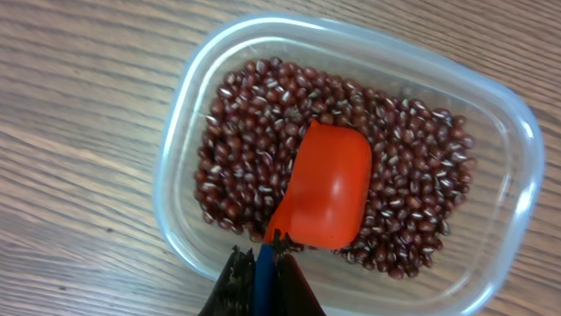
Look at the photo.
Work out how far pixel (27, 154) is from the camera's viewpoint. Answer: Approximately 18.5 cm.
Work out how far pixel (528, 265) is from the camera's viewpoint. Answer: Approximately 21.5 cm.
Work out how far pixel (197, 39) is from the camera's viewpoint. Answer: Approximately 18.5 cm.
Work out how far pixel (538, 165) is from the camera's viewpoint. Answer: Approximately 12.9 cm.
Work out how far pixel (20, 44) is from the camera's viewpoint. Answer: Approximately 17.8 cm.
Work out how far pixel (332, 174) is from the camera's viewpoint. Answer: Approximately 13.0 cm.
